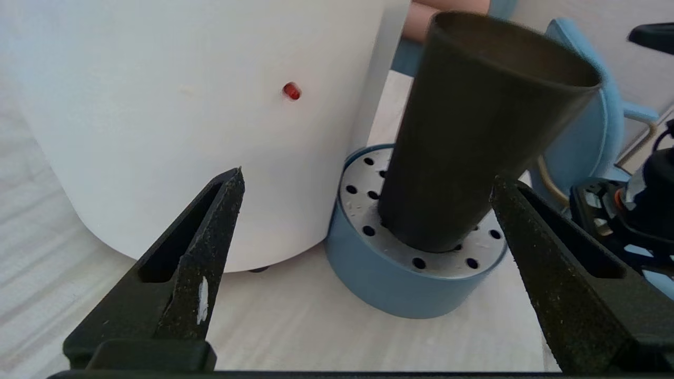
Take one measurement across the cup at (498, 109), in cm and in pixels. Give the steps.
Actual span: about 12.0 cm
Edges: (458, 242), (524, 27)
Span in pixels = sqrt((524 - 458)^2 + (242 - 27)^2) = 225 px
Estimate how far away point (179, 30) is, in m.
0.110
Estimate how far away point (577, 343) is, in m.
0.078
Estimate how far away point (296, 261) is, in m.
0.245
